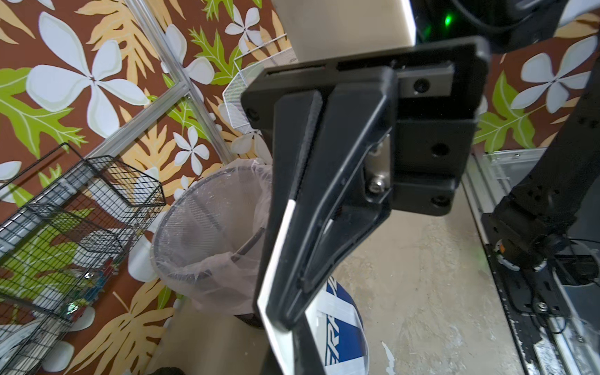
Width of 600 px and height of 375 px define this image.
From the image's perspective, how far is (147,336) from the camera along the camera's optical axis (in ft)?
1.85

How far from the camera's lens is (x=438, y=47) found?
0.286ft

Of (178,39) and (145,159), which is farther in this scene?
(178,39)

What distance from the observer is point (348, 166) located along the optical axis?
7.7 cm

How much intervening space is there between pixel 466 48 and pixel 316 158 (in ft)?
0.20

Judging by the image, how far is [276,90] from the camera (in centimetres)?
10.4

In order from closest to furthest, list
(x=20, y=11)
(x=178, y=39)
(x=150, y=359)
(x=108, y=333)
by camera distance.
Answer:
1. (x=20, y=11)
2. (x=108, y=333)
3. (x=150, y=359)
4. (x=178, y=39)

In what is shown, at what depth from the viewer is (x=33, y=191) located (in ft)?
1.28

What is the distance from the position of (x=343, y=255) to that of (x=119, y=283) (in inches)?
24.57

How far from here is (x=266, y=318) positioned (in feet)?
0.23

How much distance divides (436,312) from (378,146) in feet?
1.56

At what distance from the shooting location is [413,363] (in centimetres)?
40.2

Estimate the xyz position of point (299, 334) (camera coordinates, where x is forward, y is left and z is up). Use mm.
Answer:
(77, 0, -45)

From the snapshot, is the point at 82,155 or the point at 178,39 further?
the point at 178,39

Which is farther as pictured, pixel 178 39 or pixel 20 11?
pixel 178 39

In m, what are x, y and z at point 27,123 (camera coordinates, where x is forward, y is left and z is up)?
(0.388, 0.475, 0.104)

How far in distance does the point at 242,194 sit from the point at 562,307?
23.12 inches

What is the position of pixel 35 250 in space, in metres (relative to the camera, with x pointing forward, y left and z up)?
(0.387, 0.461, -0.103)

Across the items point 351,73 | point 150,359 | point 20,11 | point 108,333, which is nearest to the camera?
point 351,73

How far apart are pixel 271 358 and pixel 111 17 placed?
76.3 centimetres

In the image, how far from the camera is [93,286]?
1.158 ft

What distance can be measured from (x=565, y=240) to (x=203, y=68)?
84.6cm

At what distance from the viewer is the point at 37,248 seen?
0.39 m
